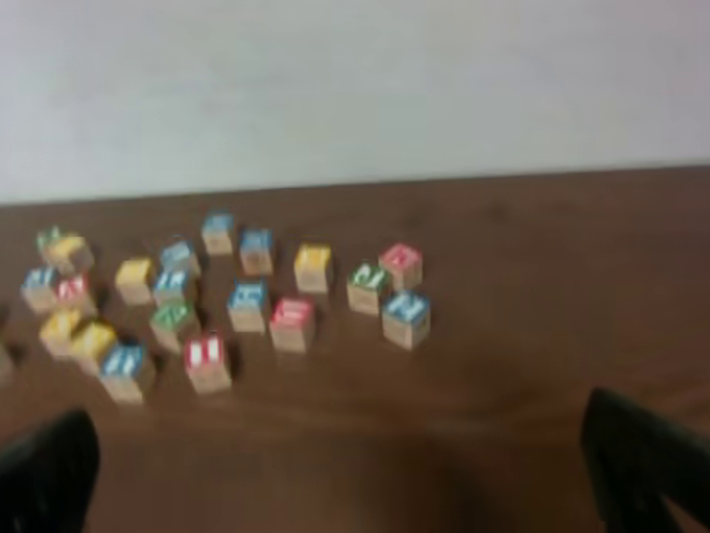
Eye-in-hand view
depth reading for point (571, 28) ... 19.2in
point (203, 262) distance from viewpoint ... 20.1in
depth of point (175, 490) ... 12.6in
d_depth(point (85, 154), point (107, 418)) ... 9.1in
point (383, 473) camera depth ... 12.6in
